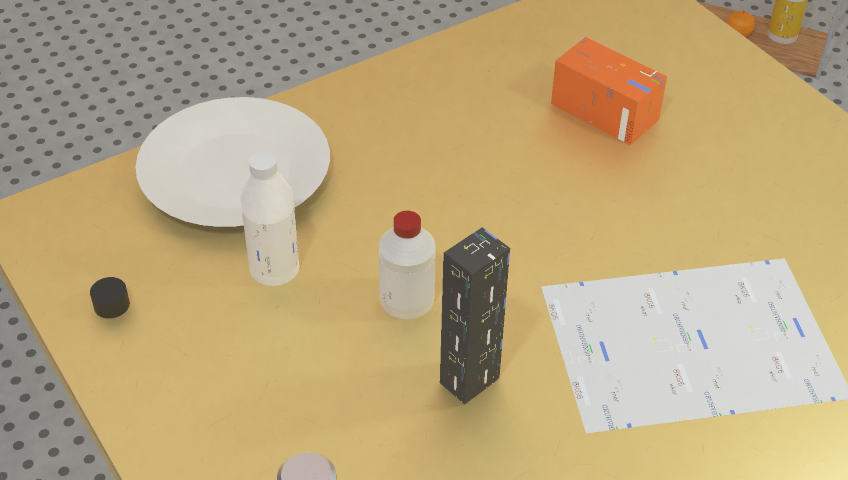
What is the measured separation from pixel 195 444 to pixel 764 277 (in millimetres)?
680

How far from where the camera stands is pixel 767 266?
1.496 meters

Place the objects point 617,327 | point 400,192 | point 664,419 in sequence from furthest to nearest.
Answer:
1. point 400,192
2. point 617,327
3. point 664,419

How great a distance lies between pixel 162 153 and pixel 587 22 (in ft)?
2.119

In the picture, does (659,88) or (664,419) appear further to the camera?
(659,88)

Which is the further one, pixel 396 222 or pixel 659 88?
pixel 659 88

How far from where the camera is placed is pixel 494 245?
1.230 m

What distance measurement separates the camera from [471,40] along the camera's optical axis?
5.906ft

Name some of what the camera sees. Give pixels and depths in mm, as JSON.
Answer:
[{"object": "bottle", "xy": [269, 222], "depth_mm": 1394}]

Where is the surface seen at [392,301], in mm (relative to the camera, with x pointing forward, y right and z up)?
(1419, -35, -69)

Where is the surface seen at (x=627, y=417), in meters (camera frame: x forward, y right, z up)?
(1.341, 0.216, -0.188)

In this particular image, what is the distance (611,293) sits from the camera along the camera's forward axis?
1.464 m

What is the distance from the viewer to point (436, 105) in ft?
5.573

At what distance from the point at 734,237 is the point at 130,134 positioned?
1.508 meters

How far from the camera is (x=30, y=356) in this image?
7.315 ft

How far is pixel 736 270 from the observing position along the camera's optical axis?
149.1 centimetres

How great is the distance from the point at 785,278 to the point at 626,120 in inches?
11.56

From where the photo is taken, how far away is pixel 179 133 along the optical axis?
1.633m
